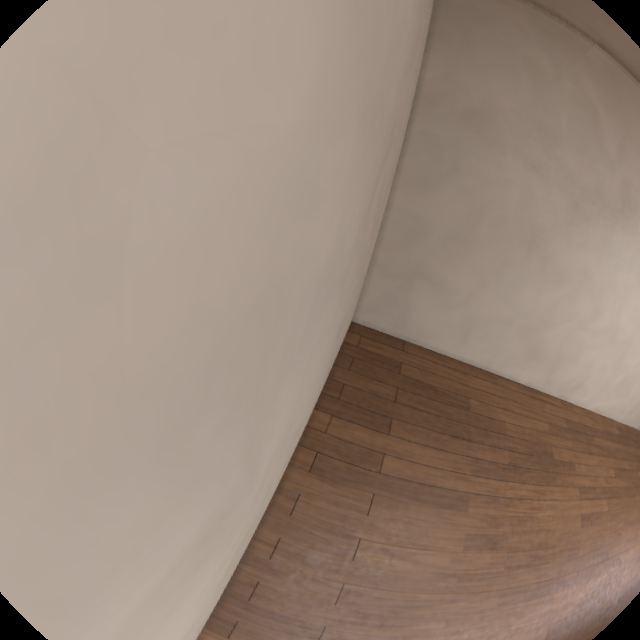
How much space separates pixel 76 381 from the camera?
0.201 feet

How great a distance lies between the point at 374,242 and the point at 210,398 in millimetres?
1568

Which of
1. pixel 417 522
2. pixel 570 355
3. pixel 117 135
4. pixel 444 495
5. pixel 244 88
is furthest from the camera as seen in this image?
pixel 570 355

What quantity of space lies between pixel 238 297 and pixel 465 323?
2.013 meters

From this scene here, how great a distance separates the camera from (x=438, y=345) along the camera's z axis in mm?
1990

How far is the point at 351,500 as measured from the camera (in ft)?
3.500

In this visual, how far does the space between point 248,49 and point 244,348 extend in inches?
8.49

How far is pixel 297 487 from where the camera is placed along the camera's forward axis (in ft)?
3.571

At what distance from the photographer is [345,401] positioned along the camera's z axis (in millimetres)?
1544

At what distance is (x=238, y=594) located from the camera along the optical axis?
598mm

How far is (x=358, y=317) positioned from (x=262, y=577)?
1.936 meters

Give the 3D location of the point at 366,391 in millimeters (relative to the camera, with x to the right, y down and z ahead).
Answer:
(311, 478, 1627)

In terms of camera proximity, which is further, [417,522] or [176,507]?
[417,522]

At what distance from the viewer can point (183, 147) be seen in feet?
0.247

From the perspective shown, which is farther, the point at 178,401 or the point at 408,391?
the point at 408,391

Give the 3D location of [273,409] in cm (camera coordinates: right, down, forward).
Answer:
(-7.9, 15.3, 40.9)

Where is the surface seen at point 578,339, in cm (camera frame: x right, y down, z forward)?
(227.7, 17.2, 139.0)

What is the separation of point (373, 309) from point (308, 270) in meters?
1.750

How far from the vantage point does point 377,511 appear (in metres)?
1.027

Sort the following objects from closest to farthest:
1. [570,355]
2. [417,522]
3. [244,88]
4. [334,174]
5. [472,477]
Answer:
[244,88], [334,174], [417,522], [472,477], [570,355]

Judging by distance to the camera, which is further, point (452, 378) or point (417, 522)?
point (452, 378)

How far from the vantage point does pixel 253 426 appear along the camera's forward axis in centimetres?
32.2

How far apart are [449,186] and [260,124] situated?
5.275ft
